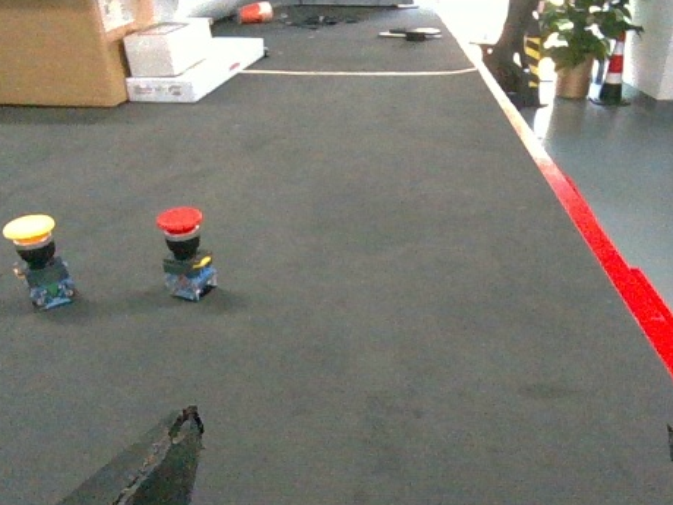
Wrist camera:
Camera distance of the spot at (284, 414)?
40.8 cm

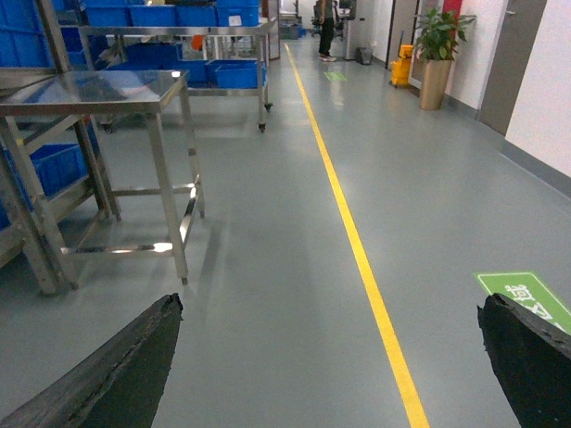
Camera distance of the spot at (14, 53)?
149.9 cm

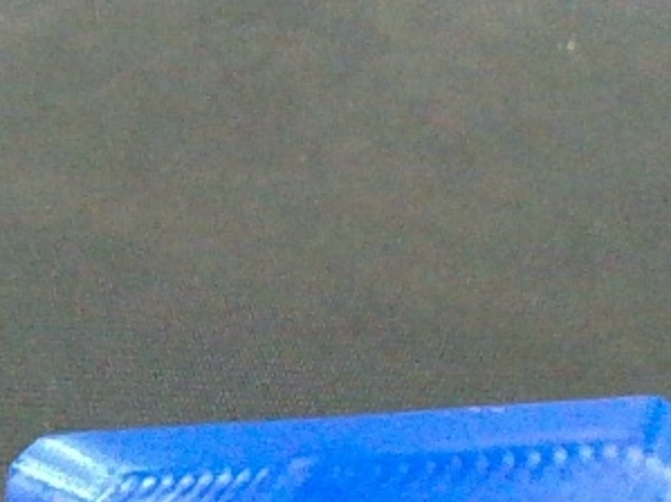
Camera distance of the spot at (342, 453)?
6.9 cm

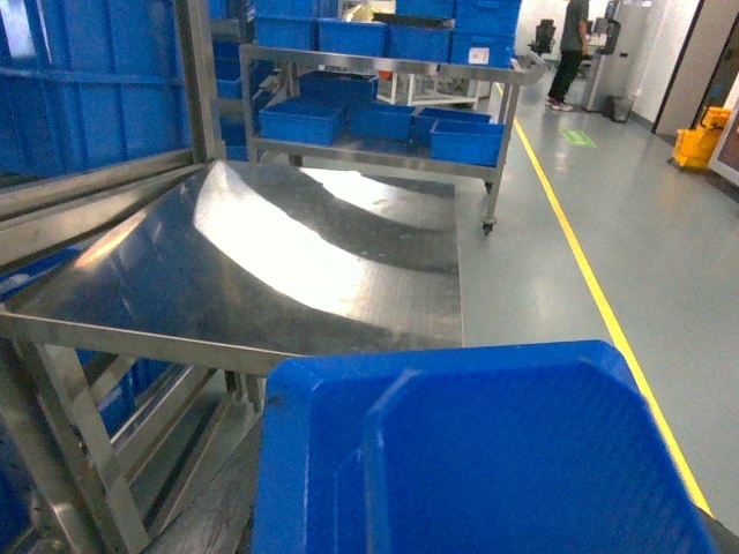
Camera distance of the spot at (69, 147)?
75.4 cm

